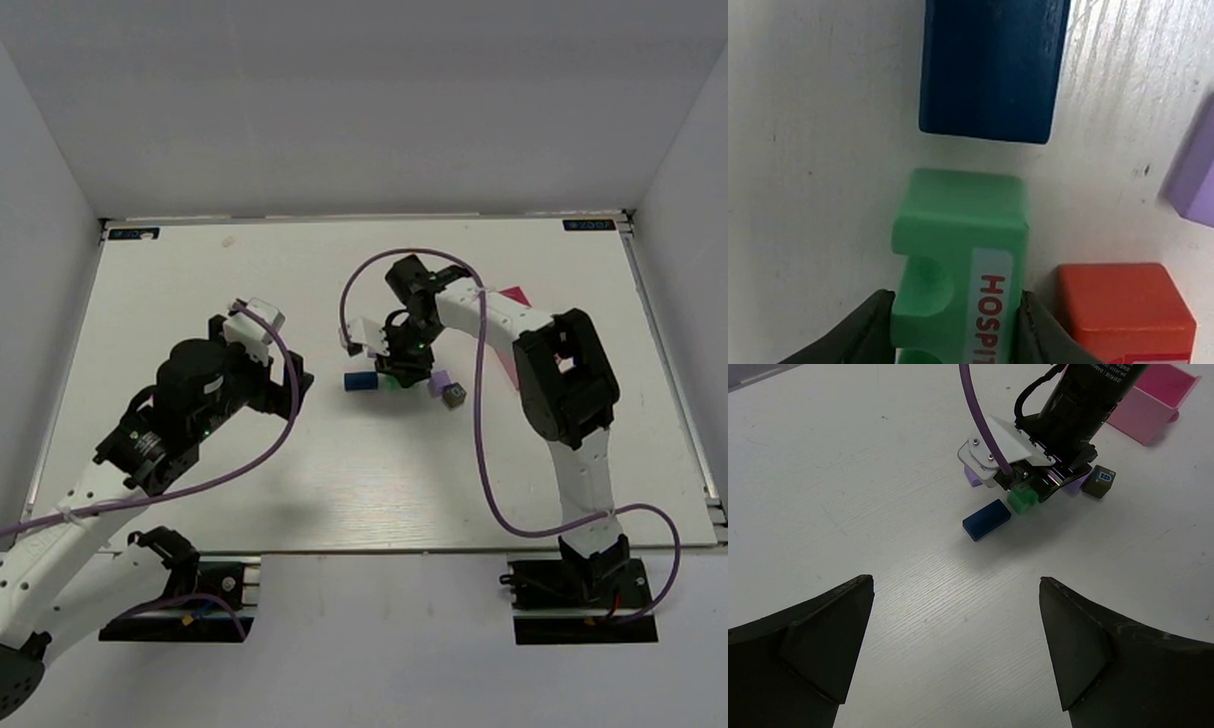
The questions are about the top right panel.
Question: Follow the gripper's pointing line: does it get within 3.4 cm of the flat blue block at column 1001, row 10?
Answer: No.

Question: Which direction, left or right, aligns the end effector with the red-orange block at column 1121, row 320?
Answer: Right.

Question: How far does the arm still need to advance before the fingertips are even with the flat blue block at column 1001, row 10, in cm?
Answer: 2.7 cm.

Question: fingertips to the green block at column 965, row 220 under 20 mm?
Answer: No.

